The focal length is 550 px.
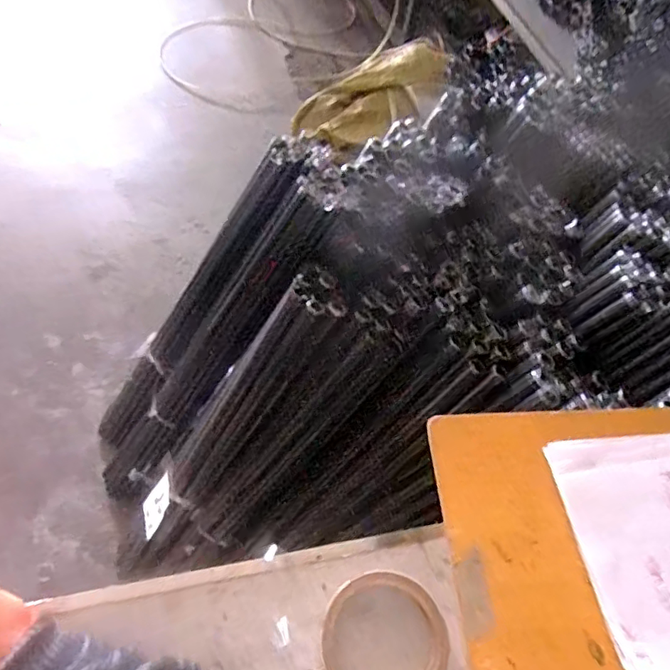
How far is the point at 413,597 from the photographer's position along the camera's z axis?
407mm

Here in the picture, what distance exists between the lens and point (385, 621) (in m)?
0.399

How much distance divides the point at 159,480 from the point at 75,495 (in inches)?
16.15

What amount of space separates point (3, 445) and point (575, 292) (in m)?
1.304

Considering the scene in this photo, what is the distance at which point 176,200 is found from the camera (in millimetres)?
1713

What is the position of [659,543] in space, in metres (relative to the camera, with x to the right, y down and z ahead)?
(0.202, 0.130, 0.343)

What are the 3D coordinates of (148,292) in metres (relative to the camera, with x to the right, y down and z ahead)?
(-0.516, -0.117, 1.520)

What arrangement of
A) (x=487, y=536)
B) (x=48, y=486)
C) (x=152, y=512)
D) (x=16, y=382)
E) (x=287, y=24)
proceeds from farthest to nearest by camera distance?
(x=287, y=24) > (x=16, y=382) > (x=48, y=486) > (x=152, y=512) > (x=487, y=536)

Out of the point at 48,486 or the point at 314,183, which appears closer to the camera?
the point at 314,183

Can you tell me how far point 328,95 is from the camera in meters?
1.554

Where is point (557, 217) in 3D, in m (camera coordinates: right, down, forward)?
(0.294, -0.156, 0.728)

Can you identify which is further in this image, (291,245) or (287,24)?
(287,24)

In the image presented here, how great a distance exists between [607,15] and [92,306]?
4.268ft

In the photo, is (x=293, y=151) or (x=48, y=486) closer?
(x=293, y=151)

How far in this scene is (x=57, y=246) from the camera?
62.63 inches

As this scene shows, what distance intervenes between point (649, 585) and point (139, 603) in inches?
13.38

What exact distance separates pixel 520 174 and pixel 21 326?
51.00 inches

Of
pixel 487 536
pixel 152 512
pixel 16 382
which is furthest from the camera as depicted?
pixel 16 382

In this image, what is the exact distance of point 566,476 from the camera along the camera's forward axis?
362 mm

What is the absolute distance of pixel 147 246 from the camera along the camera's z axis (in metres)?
1.606

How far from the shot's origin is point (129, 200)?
5.551 feet

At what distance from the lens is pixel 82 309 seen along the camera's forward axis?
1462 millimetres

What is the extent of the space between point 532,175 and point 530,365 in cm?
28.3
